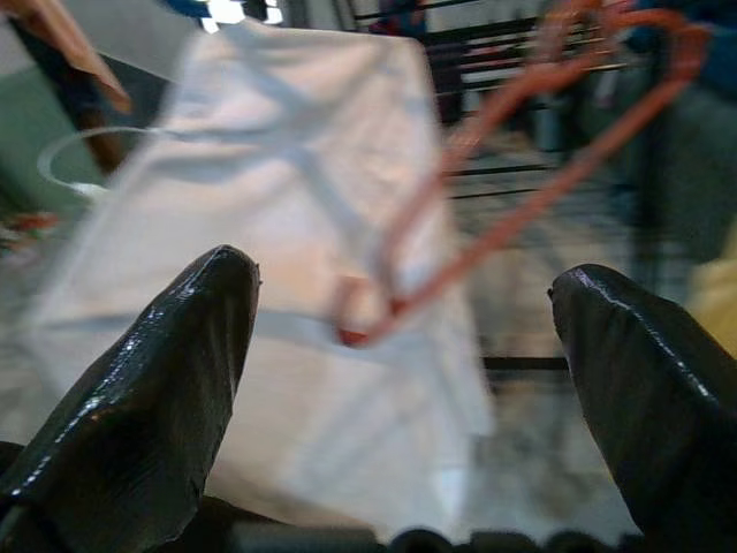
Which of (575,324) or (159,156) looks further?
(159,156)

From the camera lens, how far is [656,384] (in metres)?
0.068

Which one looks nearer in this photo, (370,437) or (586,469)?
(370,437)

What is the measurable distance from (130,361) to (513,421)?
94.4cm

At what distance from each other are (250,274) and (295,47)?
259mm

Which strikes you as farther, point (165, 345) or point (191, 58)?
point (191, 58)

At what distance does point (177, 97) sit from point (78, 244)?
0.105 metres

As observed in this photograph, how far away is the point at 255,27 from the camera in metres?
0.287

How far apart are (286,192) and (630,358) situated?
29.6 centimetres

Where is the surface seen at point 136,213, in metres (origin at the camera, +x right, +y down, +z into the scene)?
(-0.143, -0.034, 0.287)

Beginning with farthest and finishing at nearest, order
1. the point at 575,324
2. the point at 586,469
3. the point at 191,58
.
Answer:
the point at 586,469, the point at 191,58, the point at 575,324

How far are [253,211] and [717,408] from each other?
30.6 centimetres

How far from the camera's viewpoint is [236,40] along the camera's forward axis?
0.282m

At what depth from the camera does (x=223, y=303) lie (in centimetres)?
8.0

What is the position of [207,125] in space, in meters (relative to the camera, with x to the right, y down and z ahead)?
(-0.101, -0.090, 0.290)

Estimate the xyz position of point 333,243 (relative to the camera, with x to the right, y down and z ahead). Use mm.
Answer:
(-29, -21, 381)

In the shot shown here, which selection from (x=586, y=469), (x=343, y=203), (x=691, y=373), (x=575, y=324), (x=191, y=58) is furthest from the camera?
(x=586, y=469)

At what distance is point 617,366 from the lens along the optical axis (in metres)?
0.078

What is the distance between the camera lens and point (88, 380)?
62 mm

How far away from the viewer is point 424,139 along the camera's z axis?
1.367 ft

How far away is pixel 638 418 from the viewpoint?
0.073 metres

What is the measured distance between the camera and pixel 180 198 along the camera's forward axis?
11.76 inches
